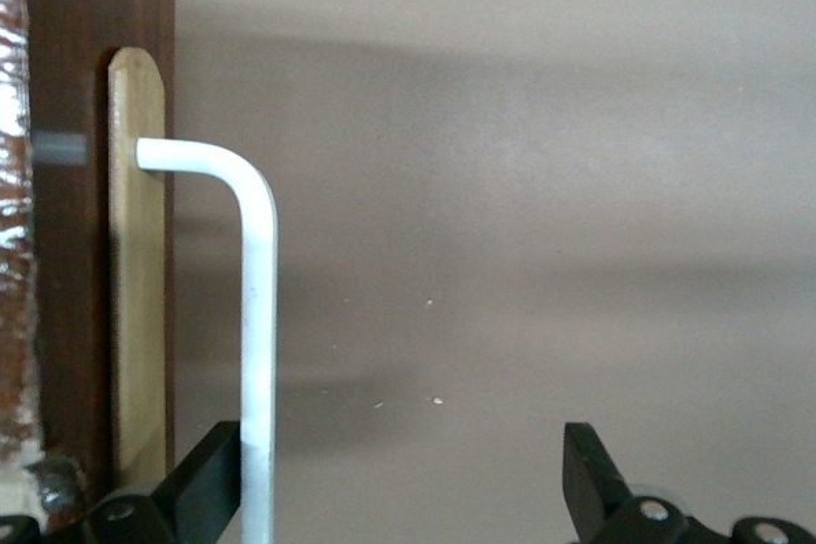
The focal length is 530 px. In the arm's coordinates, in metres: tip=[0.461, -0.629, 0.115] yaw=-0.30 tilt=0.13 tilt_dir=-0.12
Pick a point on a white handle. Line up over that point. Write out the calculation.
White handle: pixel (257, 339)
Spot straight below the gripper: (393, 362)
Gap right in the picture ≈ -0.037 m
Gap up in the picture ≈ 0.046 m
Picture right, in the arm's axes = (cos(yaw), sin(yaw)) = (cos(-0.30), sin(-0.30)) = (0.955, -0.296)
Picture up, in the arm's axes = (-sin(yaw), cos(yaw)) = (0.296, 0.955)
Move = gap right × picture right + gap up × picture up = -0.037 × (0.955, -0.296) + 0.046 × (0.296, 0.955) = (-0.022, 0.055) m
Goal = tip + move = (0.461, -0.629) + (-0.022, 0.055) = (0.439, -0.574) m
Length of the move = √((-0.022)² + 0.055²) = 0.059 m
Lined up before moving (within 0.02 m)? 0.059 ≥ 0.02, so no
